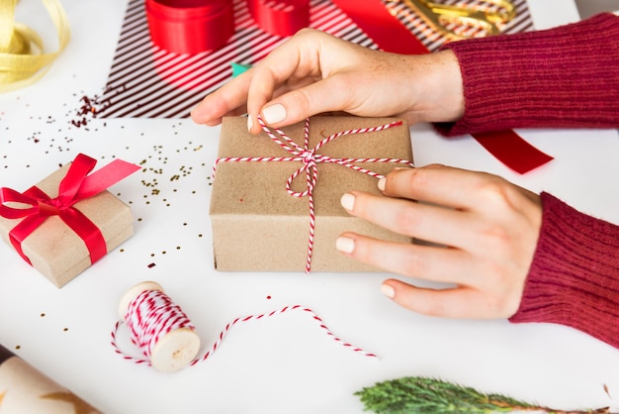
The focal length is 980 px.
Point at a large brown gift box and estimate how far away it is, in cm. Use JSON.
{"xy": [287, 217], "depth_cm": 63.7}
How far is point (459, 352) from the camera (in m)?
0.636
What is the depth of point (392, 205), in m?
0.626
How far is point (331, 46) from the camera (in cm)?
73.1
